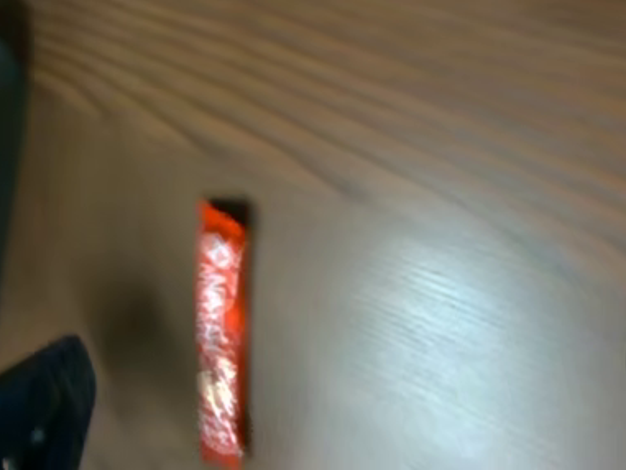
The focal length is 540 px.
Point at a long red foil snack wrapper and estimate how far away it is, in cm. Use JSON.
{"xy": [224, 232], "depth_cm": 27.3}
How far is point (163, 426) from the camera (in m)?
0.331
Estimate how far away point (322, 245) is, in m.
0.261
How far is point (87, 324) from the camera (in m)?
0.346
